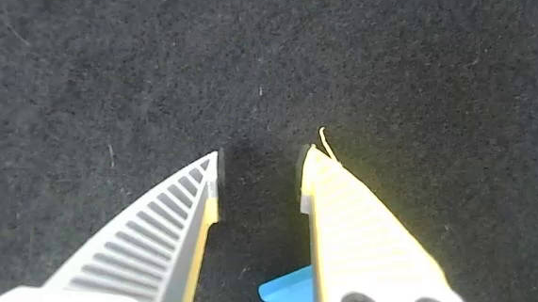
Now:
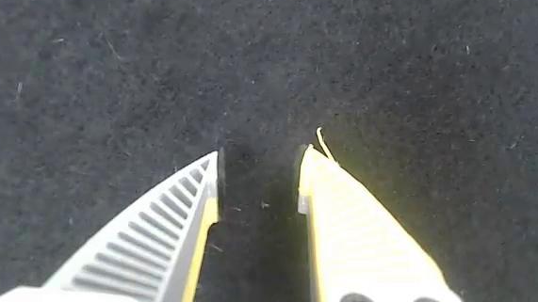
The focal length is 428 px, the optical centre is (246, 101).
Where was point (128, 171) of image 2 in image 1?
[64, 158]
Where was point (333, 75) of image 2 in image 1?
[259, 22]
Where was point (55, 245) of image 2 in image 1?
[8, 242]
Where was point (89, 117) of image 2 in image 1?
[12, 110]
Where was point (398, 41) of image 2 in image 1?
out of view
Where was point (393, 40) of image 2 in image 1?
out of view
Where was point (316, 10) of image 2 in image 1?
out of view
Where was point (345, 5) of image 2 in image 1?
out of view
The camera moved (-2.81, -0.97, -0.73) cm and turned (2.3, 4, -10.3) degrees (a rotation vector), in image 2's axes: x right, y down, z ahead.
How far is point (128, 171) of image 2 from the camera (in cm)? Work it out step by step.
Match in image 1: (64, 158)
Lens distortion: small
Corrected for the turn = (64, 158) rotated by (-2.3, -4, 10.3) degrees = (18, 140)
Parallax in x = 18 - 128 = -110 px
Pixels from centre = 18 - 246 = -228 px
Depth = (focal length * move right - pixels from centre * move ahead) / parallax = (428 * (-2.81) - (-228) * (-0.73)) / (-110) = (-1202.68 - 166.44) / (-110) = -1369.12 / (-110) = 12.4 cm
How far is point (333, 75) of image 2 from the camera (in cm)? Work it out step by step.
Match in image 1: (259, 22)
Lens distortion: small
Corrected for the turn = (259, 22) rotated by (-2.3, -4, 10.3) degrees = (242, 41)
Parallax in x = 242 - 333 = -91 px
Pixels from centre = 242 - 246 = -4 px
Depth = (focal length * move right - pixels from centre * move ahead) / parallax = (428 * (-2.81) - (-4) * (-0.73)) / (-91) = (-1202.68 - 2.92) / (-91) = -1205.6 / (-91) = 13.2 cm
